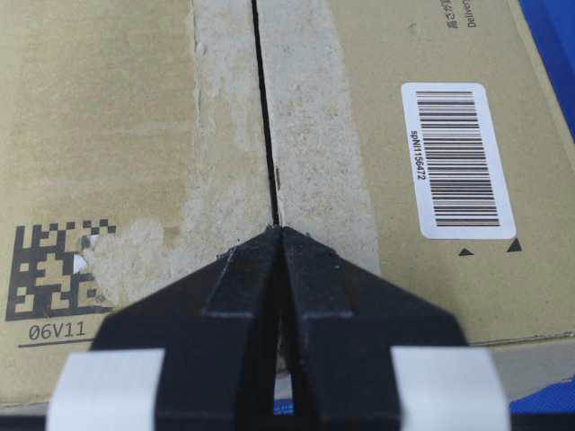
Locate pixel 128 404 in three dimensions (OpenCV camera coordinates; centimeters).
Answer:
(-2.1, 2.4, 7.8)

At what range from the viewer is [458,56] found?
0.648ft

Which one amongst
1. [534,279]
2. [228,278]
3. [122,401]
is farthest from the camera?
[534,279]

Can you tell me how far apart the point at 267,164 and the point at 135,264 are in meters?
0.050

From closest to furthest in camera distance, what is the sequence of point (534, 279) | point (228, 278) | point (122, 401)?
point (122, 401) → point (228, 278) → point (534, 279)

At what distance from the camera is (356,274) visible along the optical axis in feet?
0.388

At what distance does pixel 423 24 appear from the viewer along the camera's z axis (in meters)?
0.204

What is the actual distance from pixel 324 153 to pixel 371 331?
3.78 inches

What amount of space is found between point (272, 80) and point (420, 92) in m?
0.048

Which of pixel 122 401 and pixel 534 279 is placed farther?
pixel 534 279

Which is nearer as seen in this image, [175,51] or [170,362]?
[170,362]

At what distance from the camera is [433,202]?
0.568 ft

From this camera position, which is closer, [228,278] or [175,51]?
[228,278]

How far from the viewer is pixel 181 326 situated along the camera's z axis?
94 mm

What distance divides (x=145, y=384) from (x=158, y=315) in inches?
0.79

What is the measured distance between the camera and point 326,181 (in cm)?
17.5

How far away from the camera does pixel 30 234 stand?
0.168 metres

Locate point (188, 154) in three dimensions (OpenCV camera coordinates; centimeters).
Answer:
(-2.9, -2.2, 18.2)

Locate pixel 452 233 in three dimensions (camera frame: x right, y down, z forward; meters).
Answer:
(0.049, 0.003, 0.169)

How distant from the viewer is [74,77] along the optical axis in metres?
0.193

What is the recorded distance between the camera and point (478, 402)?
7.7cm

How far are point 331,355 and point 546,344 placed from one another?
0.097 metres

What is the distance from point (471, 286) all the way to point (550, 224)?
33 mm
